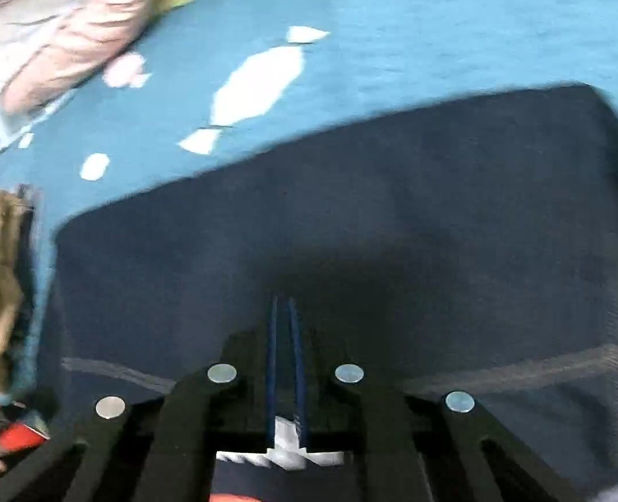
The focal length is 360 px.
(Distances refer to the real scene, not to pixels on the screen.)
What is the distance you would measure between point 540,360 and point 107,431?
8.01 inches

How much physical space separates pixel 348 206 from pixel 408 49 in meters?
0.149

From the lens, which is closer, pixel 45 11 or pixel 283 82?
pixel 283 82

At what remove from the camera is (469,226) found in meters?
0.199

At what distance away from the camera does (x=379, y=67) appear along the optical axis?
25.5cm

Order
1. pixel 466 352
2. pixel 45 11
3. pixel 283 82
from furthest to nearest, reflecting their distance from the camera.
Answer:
pixel 45 11
pixel 283 82
pixel 466 352

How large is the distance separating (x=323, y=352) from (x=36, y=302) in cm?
44.1

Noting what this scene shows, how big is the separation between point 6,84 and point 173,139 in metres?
0.461

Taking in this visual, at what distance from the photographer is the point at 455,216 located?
204mm

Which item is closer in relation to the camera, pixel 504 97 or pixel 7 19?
pixel 504 97

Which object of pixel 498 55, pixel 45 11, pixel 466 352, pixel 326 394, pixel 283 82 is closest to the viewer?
pixel 326 394

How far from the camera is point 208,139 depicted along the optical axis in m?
0.307

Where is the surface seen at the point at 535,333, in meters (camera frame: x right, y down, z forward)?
(0.129, 0.050, 0.169)

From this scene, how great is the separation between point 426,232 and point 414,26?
186mm

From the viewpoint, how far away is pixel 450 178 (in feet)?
0.688

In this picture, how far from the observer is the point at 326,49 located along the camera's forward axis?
0.281m

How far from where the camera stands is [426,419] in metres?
0.072

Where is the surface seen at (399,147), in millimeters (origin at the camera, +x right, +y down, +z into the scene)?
(62, -68, 225)

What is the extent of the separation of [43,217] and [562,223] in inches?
22.97

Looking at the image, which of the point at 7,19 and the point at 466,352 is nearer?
the point at 466,352

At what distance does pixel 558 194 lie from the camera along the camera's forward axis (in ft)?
0.583

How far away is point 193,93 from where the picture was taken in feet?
1.102

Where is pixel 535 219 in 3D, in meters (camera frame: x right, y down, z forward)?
(0.138, -0.015, 0.182)
